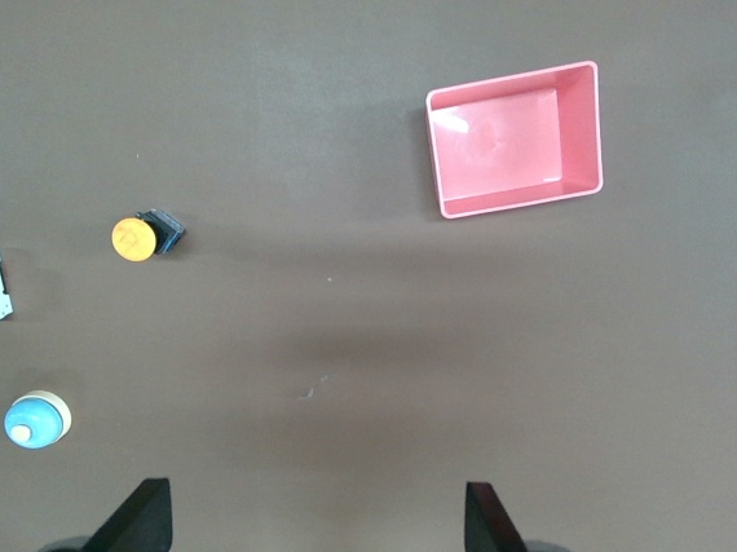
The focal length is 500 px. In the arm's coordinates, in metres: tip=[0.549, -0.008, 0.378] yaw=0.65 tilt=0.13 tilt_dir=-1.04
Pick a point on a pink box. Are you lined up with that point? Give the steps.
Pink box: pixel (521, 202)
Going straight down, the gripper lands at: (347, 279)
Offset right in the image ≈ 0.161 m
Offset up in the image ≈ 0.081 m
Image right, in the arm's axes = (cos(yaw), sin(yaw)) = (cos(0.65), sin(0.65)) = (0.796, 0.605)
Image up, in the arm's axes = (-sin(yaw), cos(yaw)) = (-0.605, 0.796)
Move = offset right × image right + offset up × image up = 0.161 × (0.796, 0.605) + 0.081 × (-0.605, 0.796) = (0.079, 0.162) m
Target = tip + move = (0.549, -0.008) + (0.079, 0.162) = (0.628, 0.154) m
Length of the move = √(0.079² + 0.162²) = 0.180 m
Lined up (within 0.02 m)? 0.180 ≥ 0.02, so no
